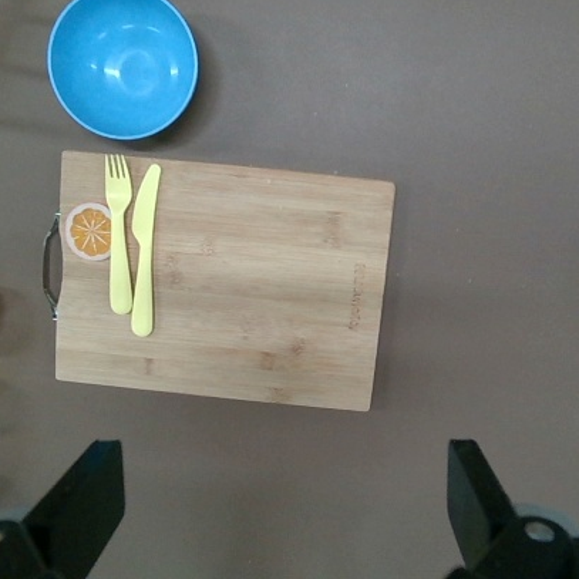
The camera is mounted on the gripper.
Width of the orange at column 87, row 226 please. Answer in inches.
1.8
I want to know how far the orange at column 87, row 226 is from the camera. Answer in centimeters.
54.6
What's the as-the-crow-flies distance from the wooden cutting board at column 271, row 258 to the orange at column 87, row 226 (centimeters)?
18.5
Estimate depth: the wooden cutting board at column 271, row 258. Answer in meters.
0.550
